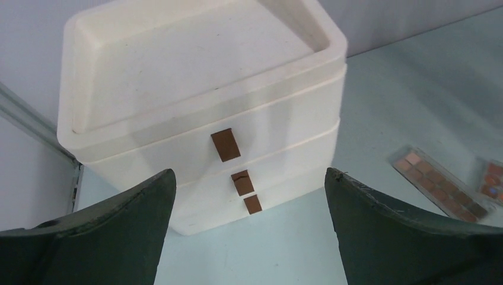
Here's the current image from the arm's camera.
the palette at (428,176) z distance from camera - 0.393 metres
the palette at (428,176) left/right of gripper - right
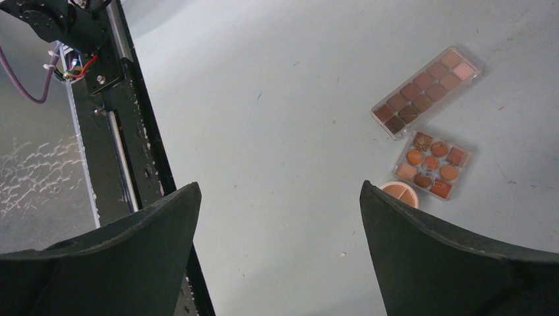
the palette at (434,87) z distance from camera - 0.354 metres
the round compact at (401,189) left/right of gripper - right
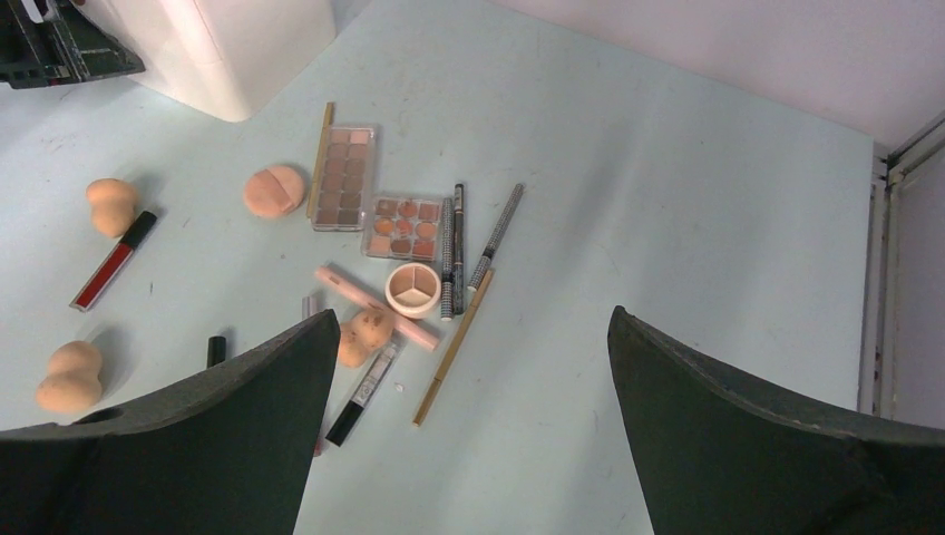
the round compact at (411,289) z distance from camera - 0.426 metres
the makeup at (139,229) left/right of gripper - left
